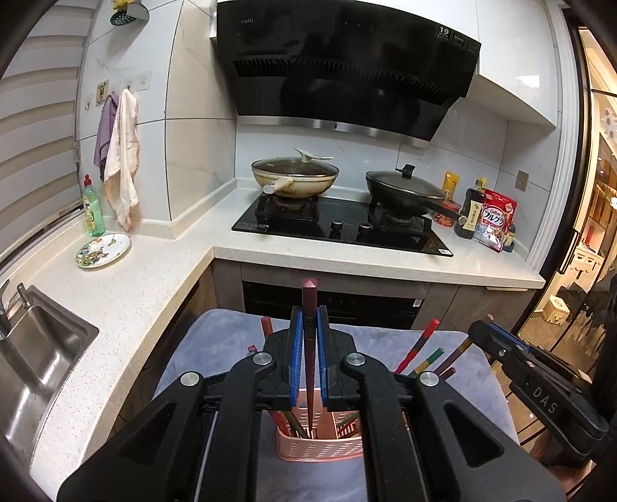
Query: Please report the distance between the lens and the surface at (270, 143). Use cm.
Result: Roughly 104.3cm.
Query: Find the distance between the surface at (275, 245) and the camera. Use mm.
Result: I'd estimate 675mm.
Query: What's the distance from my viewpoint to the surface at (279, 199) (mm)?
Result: It's roughly 885mm from the lens.
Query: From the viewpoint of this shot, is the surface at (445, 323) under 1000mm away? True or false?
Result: true
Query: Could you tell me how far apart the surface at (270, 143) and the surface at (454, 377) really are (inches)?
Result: I get 44.8in.
